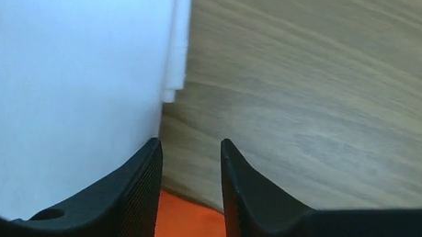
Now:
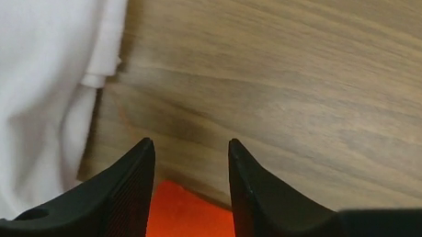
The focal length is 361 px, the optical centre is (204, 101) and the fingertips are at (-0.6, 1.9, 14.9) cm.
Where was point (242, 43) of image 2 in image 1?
[211, 50]
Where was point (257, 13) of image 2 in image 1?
[225, 24]
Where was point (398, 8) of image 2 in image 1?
[352, 27]
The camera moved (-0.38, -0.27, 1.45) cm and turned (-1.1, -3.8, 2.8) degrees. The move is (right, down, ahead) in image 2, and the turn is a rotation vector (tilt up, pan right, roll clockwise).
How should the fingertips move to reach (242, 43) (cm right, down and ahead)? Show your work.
In image 1: (211, 50)
Lens distortion: small
With the camera's turn undone = (211, 50) rotated by (1.1, 3.8, -2.8) degrees = (232, 42)
Parallax in x = 232 - 242 = -10 px
Pixels from centre = 232 - 204 = 28 px
Depth = (focal length * move right - pixels from centre * move ahead) / parallax = (361 * (-0.38) - 28 * 1.45) / (-10) = (-137.18 - 40.6) / (-10) = -177.78 / (-10) = 17.8 cm
Right of the camera = (x - centre x) * depth / focal length = (242 - 204) * 17.8 / 361 = 1.9 cm
Down from the camera = (y - centre y) * depth / focal length = (43 - 101) * 17.8 / 361 = -2.9 cm
From the fingertips = (right, down, depth) - fingertips = (1.9, -2.9, 17.8) - (-0.6, 1.9, 14.9) = (2.5, -4.8, 2.9) cm
Would closing now pinch that exact spot? no
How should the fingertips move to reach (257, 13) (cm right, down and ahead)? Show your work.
In image 1: (225, 24)
Lens distortion: small
With the camera's turn undone = (225, 24) rotated by (1.1, 3.8, -2.8) degrees = (245, 15)
Parallax in x = 245 - 257 = -12 px
Pixels from centre = 245 - 204 = 41 px
Depth = (focal length * move right - pixels from centre * move ahead) / parallax = (361 * (-0.38) - 41 * 1.45) / (-12) = (-137.18 - 59.45) / (-12) = -196.63 / (-12) = 16.4 cm
Right of the camera = (x - centre x) * depth / focal length = (257 - 204) * 16.4 / 361 = 2.4 cm
Down from the camera = (y - centre y) * depth / focal length = (13 - 101) * 16.4 / 361 = -4.0 cm
From the fingertips = (right, down, depth) - fingertips = (2.4, -4.0, 16.4) - (-0.6, 1.9, 14.9) = (3.0, -5.9, 1.5) cm
Would closing now pinch that exact spot? no
